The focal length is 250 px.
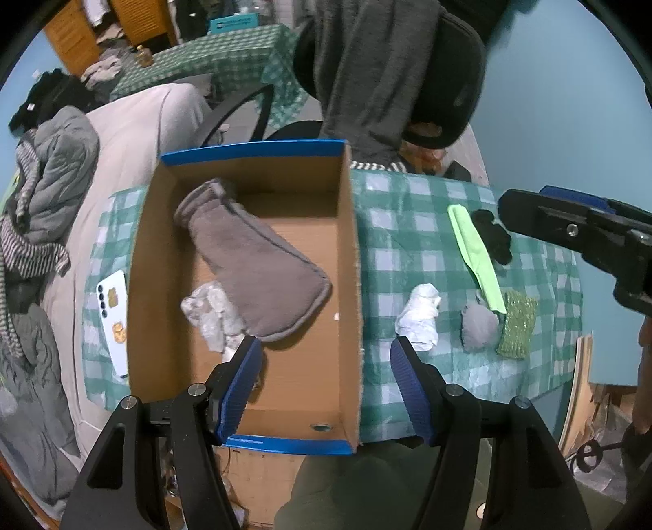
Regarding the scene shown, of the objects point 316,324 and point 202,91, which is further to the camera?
point 202,91

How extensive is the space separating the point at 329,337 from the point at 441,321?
156 millimetres

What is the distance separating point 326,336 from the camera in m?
0.305

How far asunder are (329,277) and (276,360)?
0.126 meters

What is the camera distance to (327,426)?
0.240 metres

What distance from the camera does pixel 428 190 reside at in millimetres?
355

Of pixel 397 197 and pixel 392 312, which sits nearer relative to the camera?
pixel 392 312

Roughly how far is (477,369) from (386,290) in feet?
0.626

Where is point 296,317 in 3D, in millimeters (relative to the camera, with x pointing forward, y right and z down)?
(283, -32, 49)

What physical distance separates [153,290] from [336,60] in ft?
1.954

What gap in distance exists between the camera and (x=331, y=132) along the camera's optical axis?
0.597 m

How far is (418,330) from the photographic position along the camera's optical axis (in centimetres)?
26.3

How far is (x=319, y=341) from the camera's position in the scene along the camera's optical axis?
0.994ft

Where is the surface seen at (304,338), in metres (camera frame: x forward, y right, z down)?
(0.303, -0.026, 0.080)

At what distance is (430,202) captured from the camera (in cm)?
35.1

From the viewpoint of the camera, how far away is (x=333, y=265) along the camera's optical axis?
322 millimetres

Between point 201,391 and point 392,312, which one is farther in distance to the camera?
point 392,312

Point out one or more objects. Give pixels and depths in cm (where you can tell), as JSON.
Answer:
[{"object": "white phone", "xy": [112, 314], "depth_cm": 28.6}, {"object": "crumpled white cloth", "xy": [208, 314], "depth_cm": 25.8}, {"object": "cardboard box", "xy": [346, 253]}, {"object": "small grey cloth", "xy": [479, 330], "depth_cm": 27.8}, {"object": "black glove", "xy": [495, 237], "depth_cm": 31.1}, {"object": "office chair", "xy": [456, 75]}]
